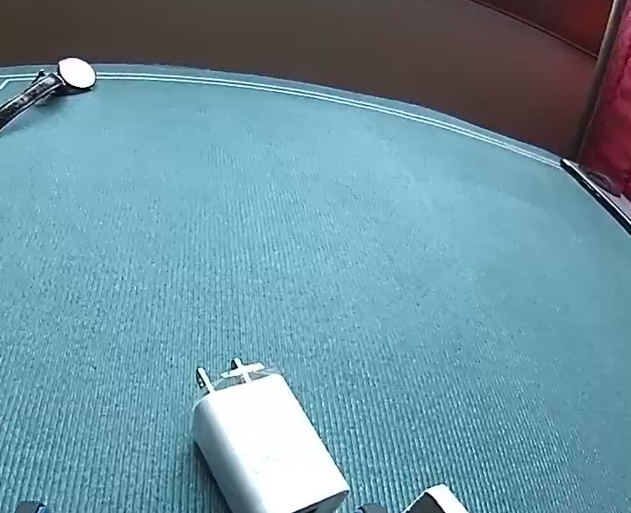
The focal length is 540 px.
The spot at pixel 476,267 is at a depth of 0.29 metres.
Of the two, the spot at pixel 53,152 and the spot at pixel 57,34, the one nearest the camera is the spot at pixel 53,152.
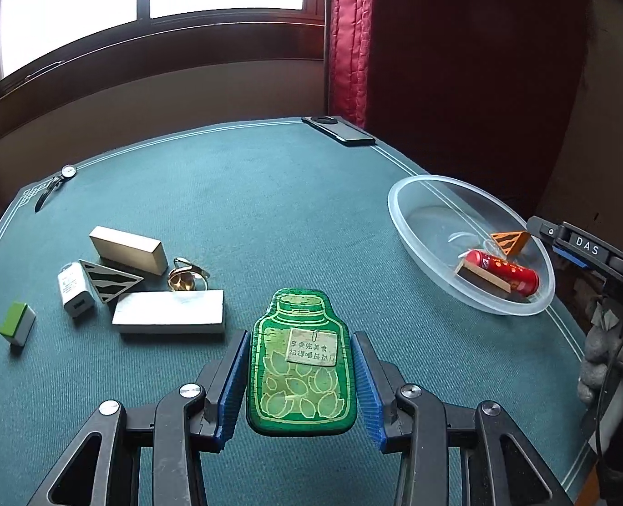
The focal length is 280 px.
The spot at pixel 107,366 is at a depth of 0.15 metres.
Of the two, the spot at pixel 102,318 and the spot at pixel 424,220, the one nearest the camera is the spot at pixel 102,318.
